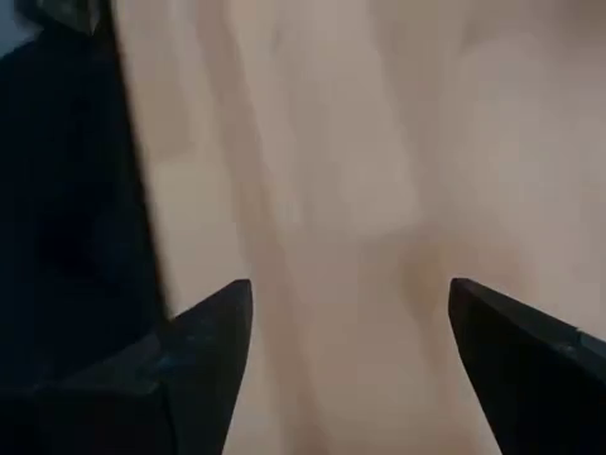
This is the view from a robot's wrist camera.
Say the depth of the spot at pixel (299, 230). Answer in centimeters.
around 27.1 cm
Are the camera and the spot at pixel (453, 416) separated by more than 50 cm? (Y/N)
N
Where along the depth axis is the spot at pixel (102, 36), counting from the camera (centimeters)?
around 32.1 cm
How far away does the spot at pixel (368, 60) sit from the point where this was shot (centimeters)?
around 25.5 cm
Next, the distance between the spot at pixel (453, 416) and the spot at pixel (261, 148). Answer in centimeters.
around 20.7 cm
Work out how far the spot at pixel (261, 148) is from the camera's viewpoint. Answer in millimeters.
around 279 mm
